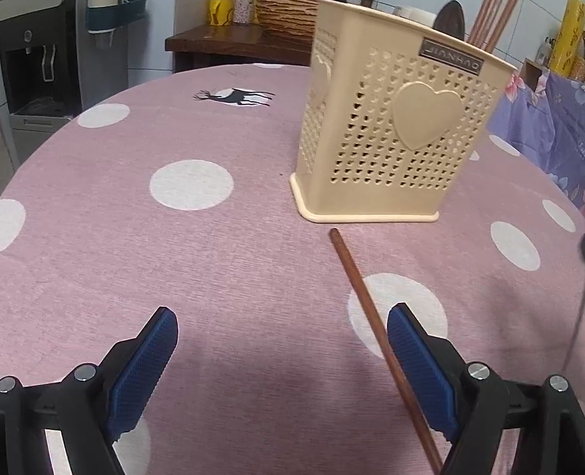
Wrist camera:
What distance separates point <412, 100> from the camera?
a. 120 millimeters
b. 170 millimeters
b.
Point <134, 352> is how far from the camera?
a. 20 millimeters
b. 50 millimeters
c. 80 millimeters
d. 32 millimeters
c.
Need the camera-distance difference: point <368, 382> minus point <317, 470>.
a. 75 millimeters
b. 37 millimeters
b.
